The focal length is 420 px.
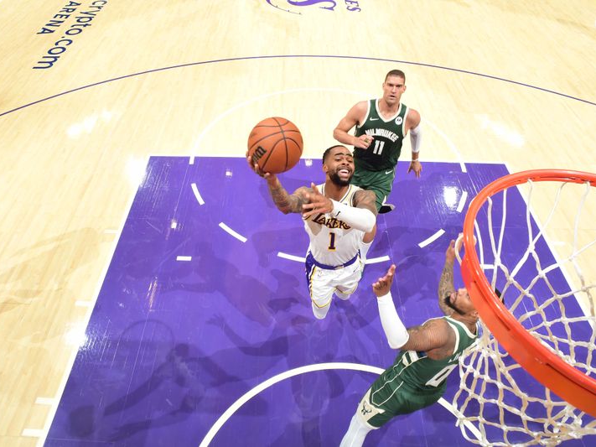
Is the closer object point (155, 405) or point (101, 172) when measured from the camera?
point (155, 405)

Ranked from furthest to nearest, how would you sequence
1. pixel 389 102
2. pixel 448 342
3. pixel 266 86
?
pixel 266 86 > pixel 389 102 > pixel 448 342

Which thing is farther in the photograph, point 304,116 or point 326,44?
point 326,44

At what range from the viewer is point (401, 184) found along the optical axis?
6.00 meters

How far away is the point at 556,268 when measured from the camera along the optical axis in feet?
16.3

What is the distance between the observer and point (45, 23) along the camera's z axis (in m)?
9.77

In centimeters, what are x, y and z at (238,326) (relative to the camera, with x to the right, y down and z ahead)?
(-62, 107, 443)

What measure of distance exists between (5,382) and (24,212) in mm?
2409

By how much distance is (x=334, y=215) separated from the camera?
117 inches

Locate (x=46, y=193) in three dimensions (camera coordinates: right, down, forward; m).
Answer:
(-3.42, -0.41, 5.89)

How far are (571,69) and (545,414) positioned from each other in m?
7.75

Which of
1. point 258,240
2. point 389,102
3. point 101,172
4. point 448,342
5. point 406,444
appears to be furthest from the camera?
point 101,172

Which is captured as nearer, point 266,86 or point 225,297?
point 225,297

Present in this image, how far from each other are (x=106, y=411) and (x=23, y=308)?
1.66 metres

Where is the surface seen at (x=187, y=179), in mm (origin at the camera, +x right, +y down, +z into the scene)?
(-1558, -628, 6031)

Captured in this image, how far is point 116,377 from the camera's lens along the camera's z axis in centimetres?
405

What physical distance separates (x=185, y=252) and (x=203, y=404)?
1.86 meters

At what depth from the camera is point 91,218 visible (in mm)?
5542

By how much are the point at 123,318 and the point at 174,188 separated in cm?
205

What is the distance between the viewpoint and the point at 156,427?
12.3ft

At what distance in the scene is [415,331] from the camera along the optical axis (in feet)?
8.90

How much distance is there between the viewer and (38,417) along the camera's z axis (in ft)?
12.5

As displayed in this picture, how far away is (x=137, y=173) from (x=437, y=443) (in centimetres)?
507
